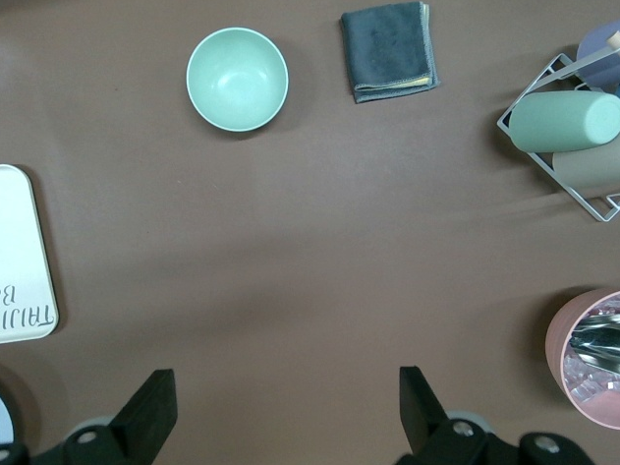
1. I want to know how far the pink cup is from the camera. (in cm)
51.4 cm.
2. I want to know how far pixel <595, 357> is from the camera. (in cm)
53.0 cm.
